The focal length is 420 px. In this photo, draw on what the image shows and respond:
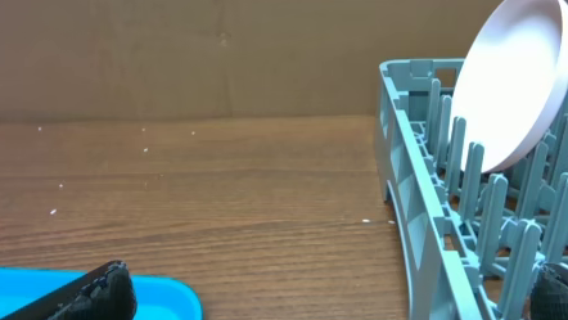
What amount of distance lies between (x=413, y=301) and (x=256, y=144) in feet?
1.112

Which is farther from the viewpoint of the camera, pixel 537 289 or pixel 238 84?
pixel 238 84

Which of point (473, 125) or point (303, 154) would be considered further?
point (303, 154)

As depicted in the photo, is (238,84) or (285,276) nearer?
(285,276)

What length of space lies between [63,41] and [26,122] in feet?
0.525

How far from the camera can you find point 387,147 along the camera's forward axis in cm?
41.3

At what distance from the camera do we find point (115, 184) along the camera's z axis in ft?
1.674

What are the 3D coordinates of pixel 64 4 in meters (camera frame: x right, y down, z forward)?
(-0.301, -0.217, 0.598)

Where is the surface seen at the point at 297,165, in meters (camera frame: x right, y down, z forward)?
(0.018, 0.006, 0.514)

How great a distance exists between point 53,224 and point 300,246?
25.5 centimetres

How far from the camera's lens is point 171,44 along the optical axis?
0.612 metres

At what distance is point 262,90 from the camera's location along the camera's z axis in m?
0.634

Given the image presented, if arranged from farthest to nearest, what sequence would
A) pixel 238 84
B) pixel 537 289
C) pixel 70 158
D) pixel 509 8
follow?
pixel 238 84
pixel 70 158
pixel 509 8
pixel 537 289

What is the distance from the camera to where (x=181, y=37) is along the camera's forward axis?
0.605 metres

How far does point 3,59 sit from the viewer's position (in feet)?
2.135

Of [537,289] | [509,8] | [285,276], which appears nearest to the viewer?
[537,289]

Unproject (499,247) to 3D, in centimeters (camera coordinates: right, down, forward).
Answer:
(18.4, 7.5, 34.2)

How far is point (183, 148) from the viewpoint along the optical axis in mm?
578

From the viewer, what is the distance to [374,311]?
0.313 m

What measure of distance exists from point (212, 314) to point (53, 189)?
289 mm

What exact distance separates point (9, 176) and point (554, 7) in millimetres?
622

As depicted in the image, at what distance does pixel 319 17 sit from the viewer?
571 millimetres

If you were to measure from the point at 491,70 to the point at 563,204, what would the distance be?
0.191 meters
